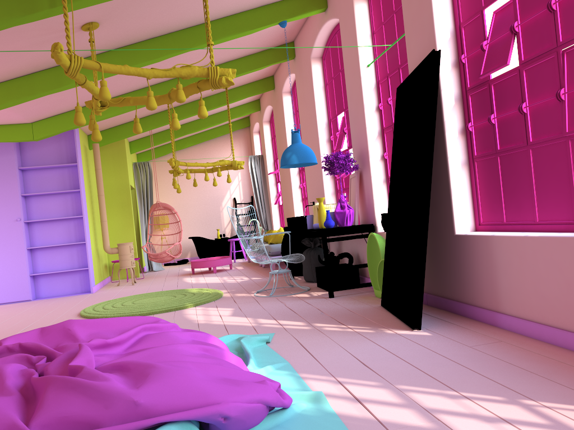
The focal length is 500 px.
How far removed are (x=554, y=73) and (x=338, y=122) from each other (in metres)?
4.53

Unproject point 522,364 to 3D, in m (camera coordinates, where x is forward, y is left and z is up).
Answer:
(2.91, -1.38, -0.84)

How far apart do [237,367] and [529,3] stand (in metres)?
3.10

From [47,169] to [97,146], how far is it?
1066mm

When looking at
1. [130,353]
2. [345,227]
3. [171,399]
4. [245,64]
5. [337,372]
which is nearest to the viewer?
[171,399]

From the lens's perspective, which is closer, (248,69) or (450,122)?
(450,122)

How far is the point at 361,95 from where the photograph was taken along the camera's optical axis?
6.05 meters

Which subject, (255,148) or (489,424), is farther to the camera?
(255,148)

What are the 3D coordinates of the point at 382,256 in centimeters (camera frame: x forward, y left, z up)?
(535, -102, -38)

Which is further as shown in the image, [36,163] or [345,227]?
[36,163]

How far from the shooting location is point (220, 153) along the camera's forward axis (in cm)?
1482

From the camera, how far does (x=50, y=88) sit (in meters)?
6.16

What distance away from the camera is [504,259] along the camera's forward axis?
144 inches

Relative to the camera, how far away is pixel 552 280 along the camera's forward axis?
10.5 ft

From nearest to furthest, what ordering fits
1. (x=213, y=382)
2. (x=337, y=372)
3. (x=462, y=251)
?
1. (x=213, y=382)
2. (x=337, y=372)
3. (x=462, y=251)

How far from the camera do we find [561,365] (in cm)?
282

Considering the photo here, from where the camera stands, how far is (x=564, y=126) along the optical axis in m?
3.21

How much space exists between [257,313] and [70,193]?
17.7 ft

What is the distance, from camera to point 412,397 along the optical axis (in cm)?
258

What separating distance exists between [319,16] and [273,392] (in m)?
6.32

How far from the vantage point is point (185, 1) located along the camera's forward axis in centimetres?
574

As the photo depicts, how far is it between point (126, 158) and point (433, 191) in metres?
8.31

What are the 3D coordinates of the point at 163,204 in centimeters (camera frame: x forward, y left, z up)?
(1081, 268, 35)
